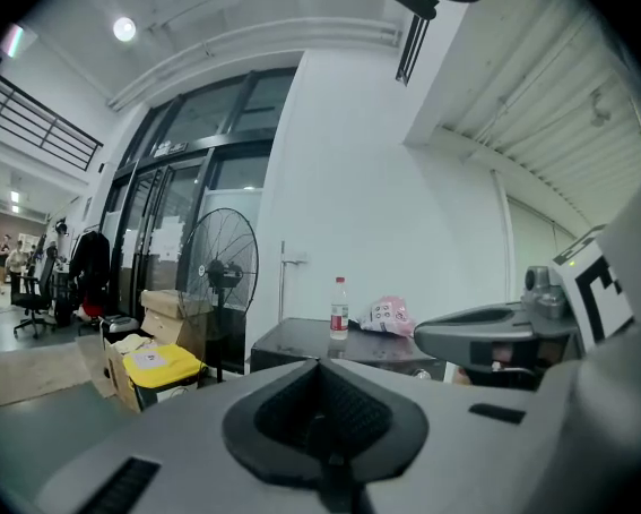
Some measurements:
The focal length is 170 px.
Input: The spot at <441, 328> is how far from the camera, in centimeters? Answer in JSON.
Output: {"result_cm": 12.8}
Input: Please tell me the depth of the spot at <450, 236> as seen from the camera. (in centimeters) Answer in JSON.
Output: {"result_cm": 123.0}
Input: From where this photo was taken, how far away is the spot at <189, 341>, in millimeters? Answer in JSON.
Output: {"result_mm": 1001}
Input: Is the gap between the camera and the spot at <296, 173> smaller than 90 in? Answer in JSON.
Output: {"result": true}
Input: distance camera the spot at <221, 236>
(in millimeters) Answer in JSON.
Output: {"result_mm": 1569}
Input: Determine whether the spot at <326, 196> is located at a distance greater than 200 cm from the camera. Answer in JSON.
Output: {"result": false}
